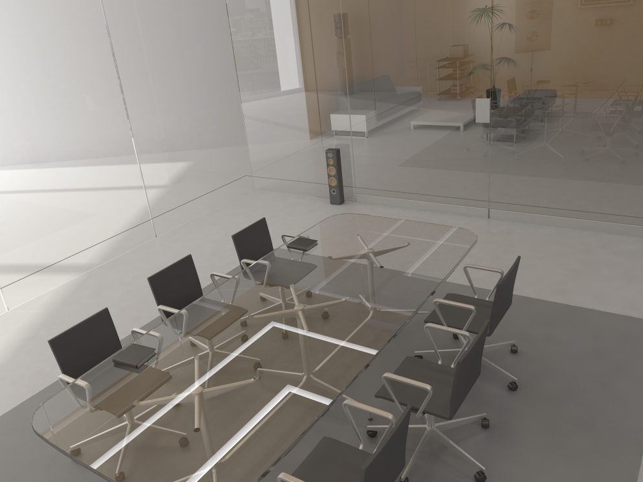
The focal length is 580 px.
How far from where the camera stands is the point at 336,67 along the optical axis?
680 centimetres

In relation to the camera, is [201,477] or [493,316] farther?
[493,316]

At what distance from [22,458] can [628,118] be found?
5585 mm

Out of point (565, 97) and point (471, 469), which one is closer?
point (471, 469)

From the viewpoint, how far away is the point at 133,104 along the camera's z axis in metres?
6.40

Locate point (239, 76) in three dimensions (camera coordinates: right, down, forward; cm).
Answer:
(-109, -218, 767)

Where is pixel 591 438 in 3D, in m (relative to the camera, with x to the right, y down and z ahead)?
(1.55, 1.13, 3.32)

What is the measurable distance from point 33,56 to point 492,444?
5124mm

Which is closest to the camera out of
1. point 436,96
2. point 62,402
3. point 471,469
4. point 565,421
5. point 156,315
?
point 62,402

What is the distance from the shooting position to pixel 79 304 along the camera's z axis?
5.52m

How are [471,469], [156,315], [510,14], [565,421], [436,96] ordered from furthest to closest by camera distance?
1. [436,96]
2. [510,14]
3. [156,315]
4. [565,421]
5. [471,469]

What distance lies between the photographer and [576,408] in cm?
356

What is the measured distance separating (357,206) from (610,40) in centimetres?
326

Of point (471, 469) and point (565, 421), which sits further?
point (565, 421)

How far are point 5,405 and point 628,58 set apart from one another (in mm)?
5822

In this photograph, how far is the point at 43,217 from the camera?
5704 millimetres

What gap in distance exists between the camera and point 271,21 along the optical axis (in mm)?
7052

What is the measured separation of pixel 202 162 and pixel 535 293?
4.42 meters

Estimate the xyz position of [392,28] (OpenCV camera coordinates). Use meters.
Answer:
(0.76, -2.29, 6.23)

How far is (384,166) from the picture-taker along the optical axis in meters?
6.95

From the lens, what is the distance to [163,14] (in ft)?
21.5

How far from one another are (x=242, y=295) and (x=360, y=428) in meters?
1.13

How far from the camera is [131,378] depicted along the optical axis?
10.1 feet
